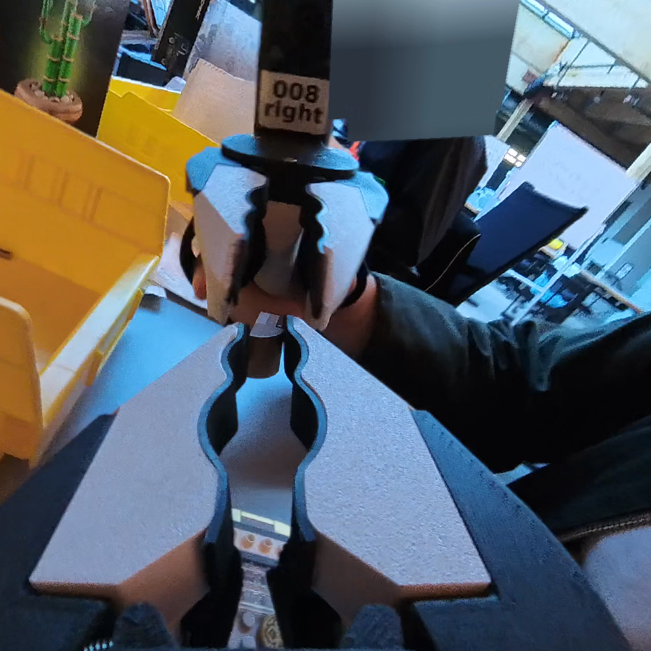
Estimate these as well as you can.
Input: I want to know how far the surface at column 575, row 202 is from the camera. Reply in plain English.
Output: Seen from the camera, the surface at column 575, row 202 lies at a depth of 388.2 centimetres.
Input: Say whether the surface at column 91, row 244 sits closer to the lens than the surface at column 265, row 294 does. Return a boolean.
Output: False
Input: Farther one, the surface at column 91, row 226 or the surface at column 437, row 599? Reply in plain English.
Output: Looking at the surface at column 91, row 226 and the surface at column 437, row 599, the one further back is the surface at column 91, row 226.
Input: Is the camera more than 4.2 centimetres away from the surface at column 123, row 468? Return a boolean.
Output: True
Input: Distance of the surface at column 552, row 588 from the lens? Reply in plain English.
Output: The distance from the camera to the surface at column 552, row 588 is 6.5 centimetres.
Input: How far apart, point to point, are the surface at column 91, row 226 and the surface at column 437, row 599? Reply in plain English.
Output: The surface at column 91, row 226 and the surface at column 437, row 599 are 33.3 centimetres apart.
